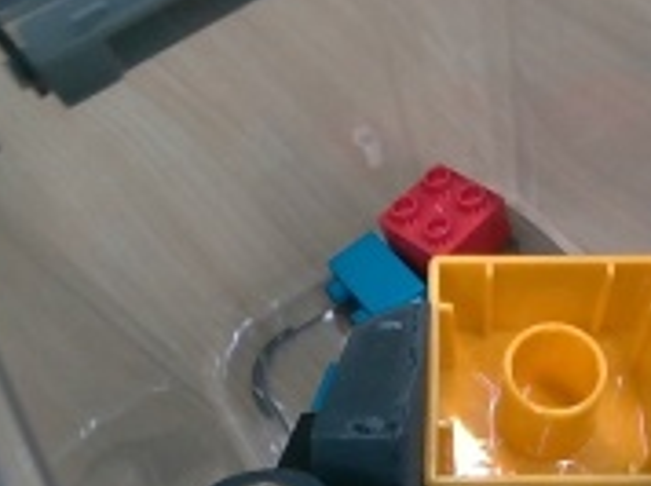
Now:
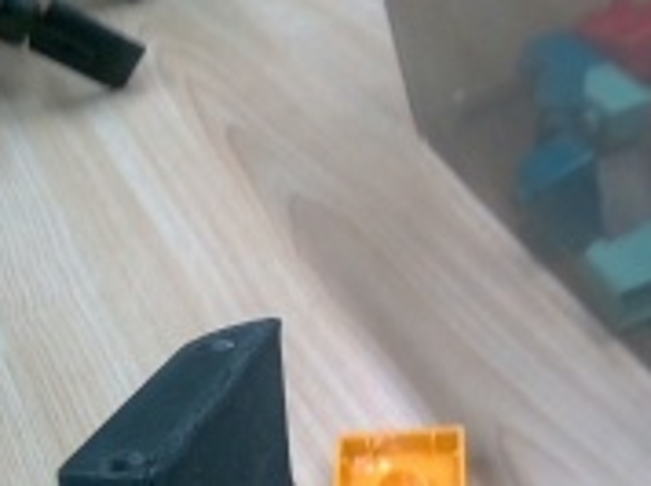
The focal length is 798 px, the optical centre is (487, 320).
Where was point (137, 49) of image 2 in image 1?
out of view
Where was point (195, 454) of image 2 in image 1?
on the gripper
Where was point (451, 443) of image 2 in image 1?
out of view
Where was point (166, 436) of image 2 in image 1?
on the gripper
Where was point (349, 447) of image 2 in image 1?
out of view
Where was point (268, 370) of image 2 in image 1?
on the gripper
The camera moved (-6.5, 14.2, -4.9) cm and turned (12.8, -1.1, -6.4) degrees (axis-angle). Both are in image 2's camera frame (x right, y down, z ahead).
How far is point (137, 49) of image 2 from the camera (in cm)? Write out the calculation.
Same point in image 1: out of view, so can't triangulate
Depth by eye ≈ 33.7 cm
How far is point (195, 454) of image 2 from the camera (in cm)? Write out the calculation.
Same point in image 1: it moves with the camera, so can't triangulate
Depth by eye ≈ 7.3 cm
